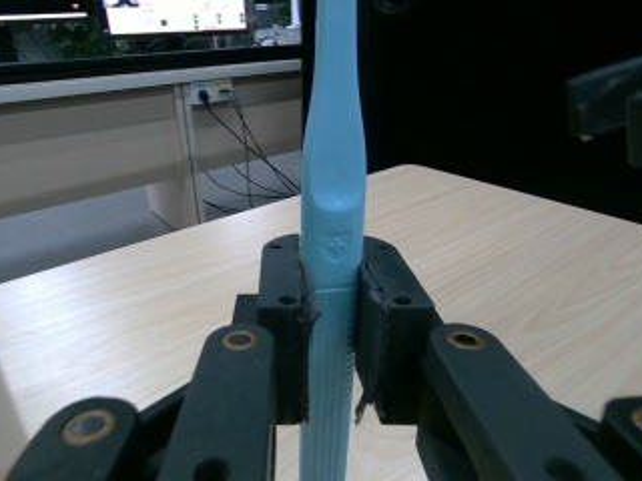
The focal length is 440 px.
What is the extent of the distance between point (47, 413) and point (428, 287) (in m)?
0.305

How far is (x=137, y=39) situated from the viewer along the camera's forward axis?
165.6 centimetres

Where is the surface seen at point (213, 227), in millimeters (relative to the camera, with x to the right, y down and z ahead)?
(-128, -16, 510)

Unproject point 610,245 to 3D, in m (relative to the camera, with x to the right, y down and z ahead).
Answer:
(0.290, 0.005, 0.455)

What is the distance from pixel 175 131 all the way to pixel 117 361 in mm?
1394

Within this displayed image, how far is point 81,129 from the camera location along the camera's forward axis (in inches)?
53.77

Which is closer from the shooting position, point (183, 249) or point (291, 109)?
point (183, 249)

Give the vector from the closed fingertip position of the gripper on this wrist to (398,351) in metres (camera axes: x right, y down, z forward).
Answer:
(0.011, 0.010, -0.043)

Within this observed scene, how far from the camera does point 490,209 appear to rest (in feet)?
1.780

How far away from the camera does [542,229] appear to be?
492 millimetres

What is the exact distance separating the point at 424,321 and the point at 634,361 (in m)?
0.317

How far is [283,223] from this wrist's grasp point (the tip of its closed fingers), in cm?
40.9

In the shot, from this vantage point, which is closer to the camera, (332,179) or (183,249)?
(332,179)

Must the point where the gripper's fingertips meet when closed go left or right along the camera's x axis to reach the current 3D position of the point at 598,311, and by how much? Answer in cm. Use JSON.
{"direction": "right", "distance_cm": 21.9}

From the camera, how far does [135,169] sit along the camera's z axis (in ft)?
4.993

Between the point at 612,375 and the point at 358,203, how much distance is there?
1.000 feet

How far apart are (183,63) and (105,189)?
626 mm

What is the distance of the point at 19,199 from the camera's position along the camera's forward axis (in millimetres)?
1340

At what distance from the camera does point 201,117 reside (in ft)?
5.167

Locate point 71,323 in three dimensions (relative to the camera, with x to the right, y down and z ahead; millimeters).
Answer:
(-206, 69, 344)

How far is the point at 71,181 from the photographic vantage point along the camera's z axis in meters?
1.411

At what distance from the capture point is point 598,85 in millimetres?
188

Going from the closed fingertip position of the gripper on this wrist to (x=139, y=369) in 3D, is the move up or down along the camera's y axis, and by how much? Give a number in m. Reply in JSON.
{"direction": "down", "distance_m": 0.084}

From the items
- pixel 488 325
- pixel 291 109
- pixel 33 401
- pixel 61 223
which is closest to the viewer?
pixel 33 401

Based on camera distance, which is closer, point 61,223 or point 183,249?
point 183,249

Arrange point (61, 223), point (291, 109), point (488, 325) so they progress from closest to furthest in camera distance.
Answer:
point (488, 325) → point (291, 109) → point (61, 223)

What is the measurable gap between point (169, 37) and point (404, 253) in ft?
5.503
